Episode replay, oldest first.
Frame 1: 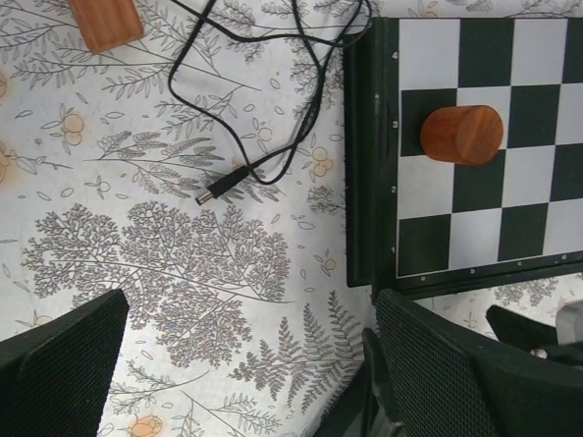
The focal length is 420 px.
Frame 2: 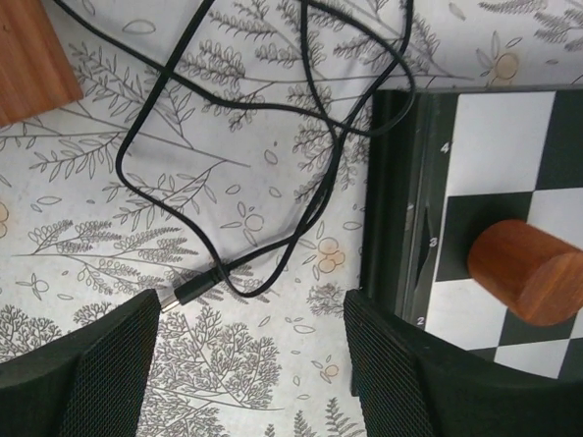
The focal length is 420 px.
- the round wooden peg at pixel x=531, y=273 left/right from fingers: right by 3.6 inches
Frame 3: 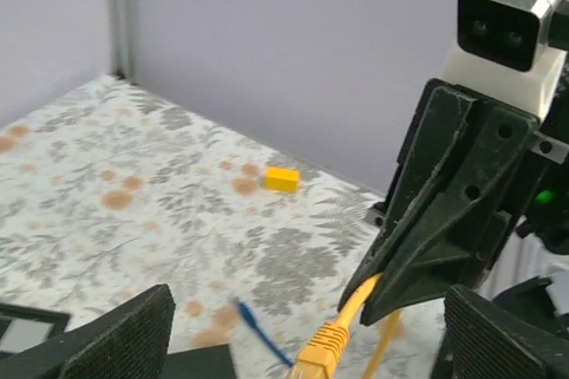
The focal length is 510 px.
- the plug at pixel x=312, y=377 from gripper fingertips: 1.9 inches
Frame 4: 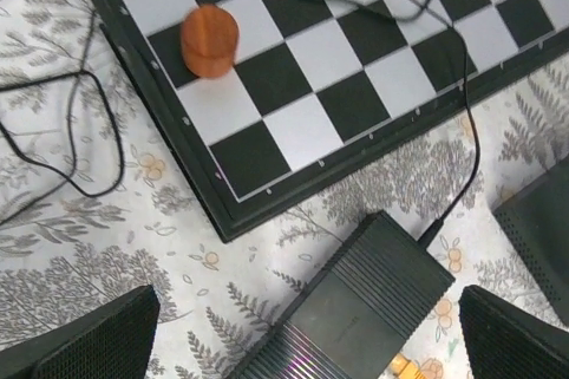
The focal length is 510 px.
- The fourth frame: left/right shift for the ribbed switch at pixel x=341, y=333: right by 0.6 inches
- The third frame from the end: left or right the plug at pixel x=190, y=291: left
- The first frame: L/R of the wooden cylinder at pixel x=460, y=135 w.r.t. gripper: right
